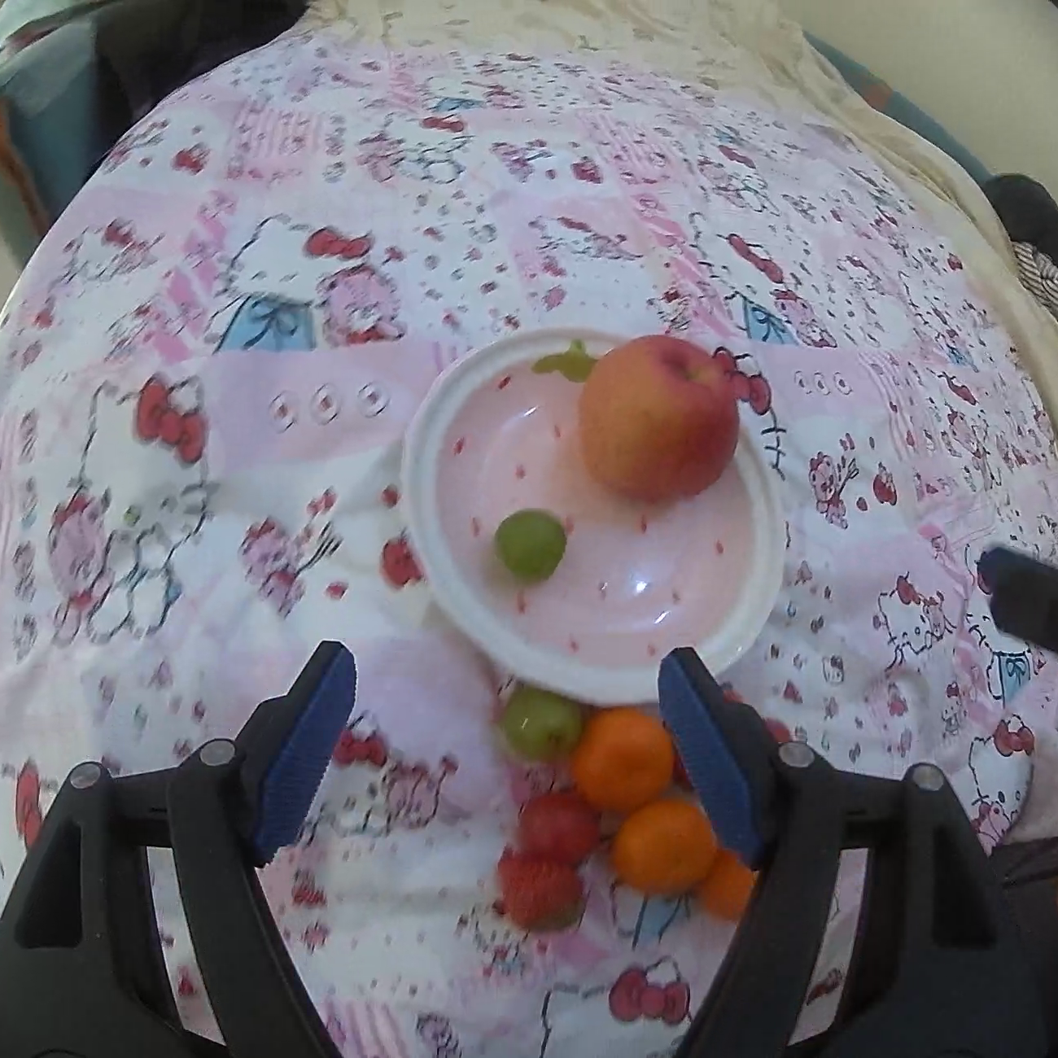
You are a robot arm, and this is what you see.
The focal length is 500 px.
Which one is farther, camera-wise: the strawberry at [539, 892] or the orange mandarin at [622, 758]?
The orange mandarin
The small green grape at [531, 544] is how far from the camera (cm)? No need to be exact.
21 cm
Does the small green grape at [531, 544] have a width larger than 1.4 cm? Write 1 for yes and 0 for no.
1
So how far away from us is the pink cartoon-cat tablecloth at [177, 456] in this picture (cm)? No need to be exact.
20 cm
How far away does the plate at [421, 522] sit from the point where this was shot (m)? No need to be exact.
0.21 m
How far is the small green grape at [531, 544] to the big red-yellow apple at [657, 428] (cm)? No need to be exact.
7 cm
